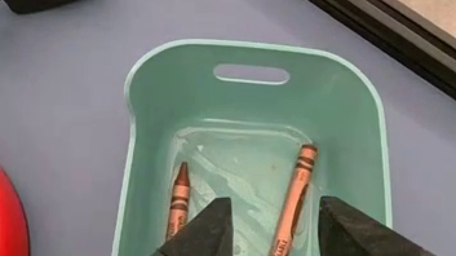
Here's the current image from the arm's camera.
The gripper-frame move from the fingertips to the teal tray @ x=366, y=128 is 4.3 cm right, 0.3 cm up and 7.2 cm forward.
